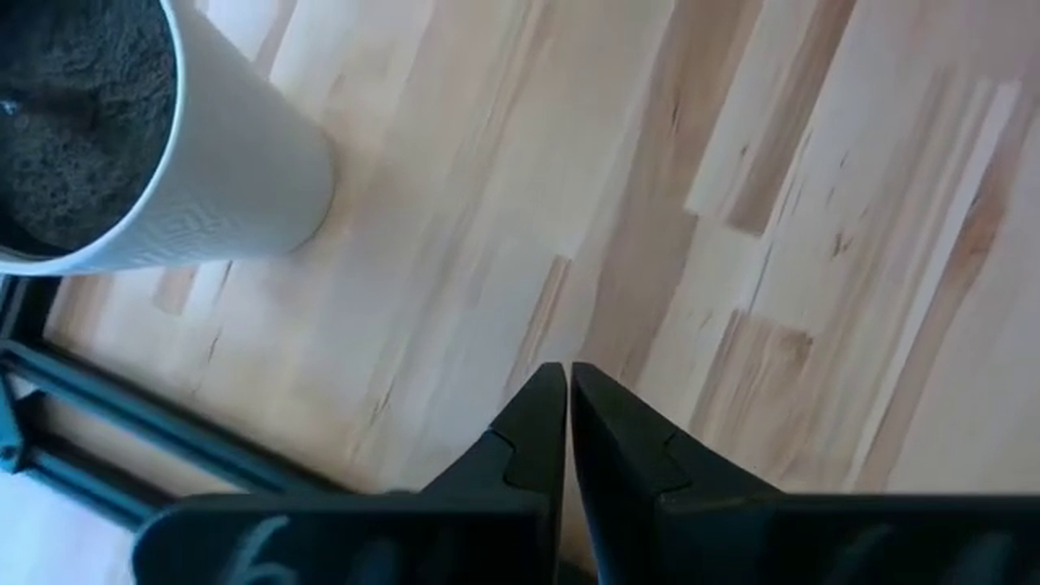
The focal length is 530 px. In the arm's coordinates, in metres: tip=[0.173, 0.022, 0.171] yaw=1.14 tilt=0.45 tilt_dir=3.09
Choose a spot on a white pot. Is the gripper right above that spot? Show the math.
White pot: at (233, 203)
Spot straight below the gripper: (602, 353)
Gap right in the picture ~ -0.155 m
Gap up in the picture ~ 0.069 m
Picture right, in the arm's axes = (cos(yaw), sin(yaw)) = (cos(1.14), sin(1.14)) = (0.418, 0.909)
Picture up, in the arm's axes = (-sin(yaw), cos(yaw)) = (-0.909, 0.418)
Move = gap right * picture right + gap up * picture up = -0.155 * (0.418, 0.909) + 0.069 * (-0.909, 0.418) = (-0.128, -0.112) m
Target = tip + move = (0.173, 0.022) + (-0.128, -0.112) = (0.045, -0.090) m
Distance to move = sqrt((-0.128)**2 + (-0.112)**2) = 0.170 m
Lined up (within 0.02 m)? 0.170 >= 0.02, so no
